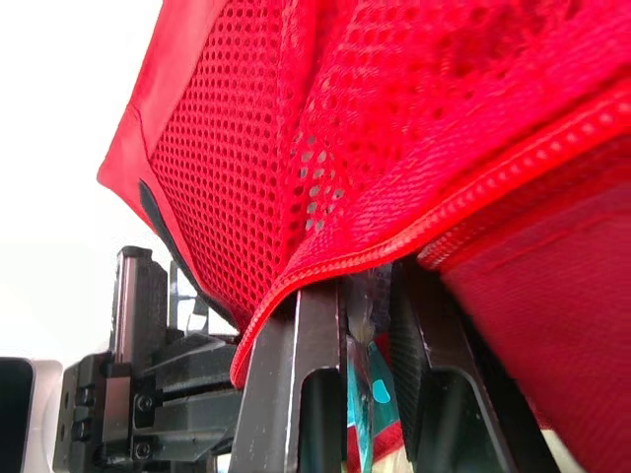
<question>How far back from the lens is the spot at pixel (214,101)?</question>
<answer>The spot at pixel (214,101) sits about 4.8 inches away.</answer>
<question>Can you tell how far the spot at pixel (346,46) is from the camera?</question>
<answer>Close to 3.2 inches.</answer>
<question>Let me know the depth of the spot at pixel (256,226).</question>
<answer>Roughly 4.4 inches.</answer>
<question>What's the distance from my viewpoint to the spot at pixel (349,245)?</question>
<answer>It's about 2.6 inches away.</answer>
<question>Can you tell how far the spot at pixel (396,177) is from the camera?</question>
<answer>Close to 2.7 inches.</answer>
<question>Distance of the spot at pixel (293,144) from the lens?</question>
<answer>About 3.9 inches.</answer>
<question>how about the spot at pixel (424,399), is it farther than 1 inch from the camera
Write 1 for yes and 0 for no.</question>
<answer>1</answer>
